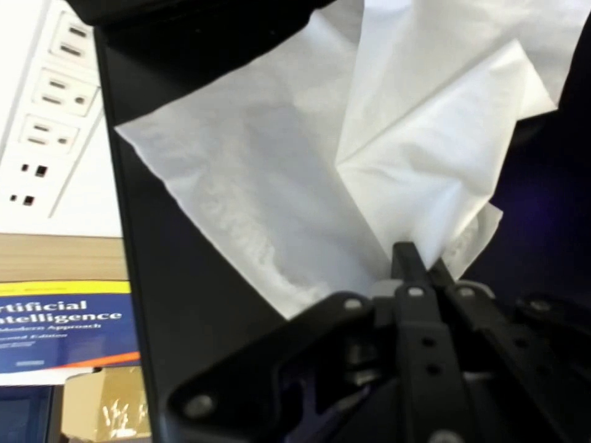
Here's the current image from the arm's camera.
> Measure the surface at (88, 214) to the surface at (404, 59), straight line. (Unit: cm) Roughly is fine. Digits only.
28
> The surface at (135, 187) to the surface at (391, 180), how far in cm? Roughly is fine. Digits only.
12
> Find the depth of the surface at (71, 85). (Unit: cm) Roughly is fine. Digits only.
26
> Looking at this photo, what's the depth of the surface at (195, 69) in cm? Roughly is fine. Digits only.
21
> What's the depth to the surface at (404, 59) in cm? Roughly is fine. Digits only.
17
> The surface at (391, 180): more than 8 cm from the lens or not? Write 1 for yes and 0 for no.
1
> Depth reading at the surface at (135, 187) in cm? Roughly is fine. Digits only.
21
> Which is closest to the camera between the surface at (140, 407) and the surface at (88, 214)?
surface at (88, 214)
